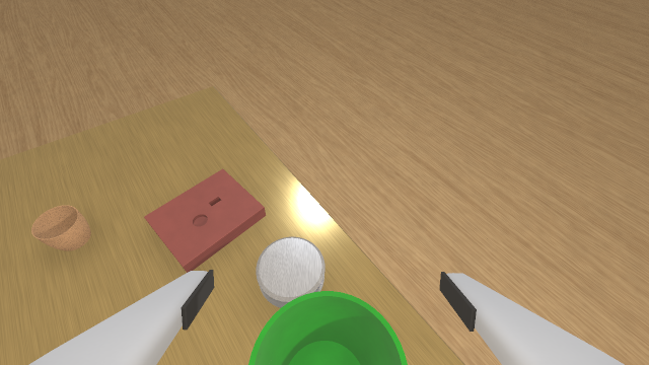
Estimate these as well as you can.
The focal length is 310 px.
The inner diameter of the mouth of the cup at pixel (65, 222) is 5.0 centimeters.
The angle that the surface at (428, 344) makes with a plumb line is 90°.
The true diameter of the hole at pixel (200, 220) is 2.0 centimeters.
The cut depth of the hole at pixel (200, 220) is 0.6 centimeters.
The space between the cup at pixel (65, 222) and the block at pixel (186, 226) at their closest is 7.2 centimeters.
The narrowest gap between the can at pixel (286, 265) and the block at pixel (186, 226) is 5.6 centimeters.
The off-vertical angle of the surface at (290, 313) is 6°.
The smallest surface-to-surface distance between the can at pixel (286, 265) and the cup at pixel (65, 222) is 24.2 centimeters.
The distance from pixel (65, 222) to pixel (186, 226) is 17.3 centimeters.
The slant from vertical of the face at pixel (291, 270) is 90°.
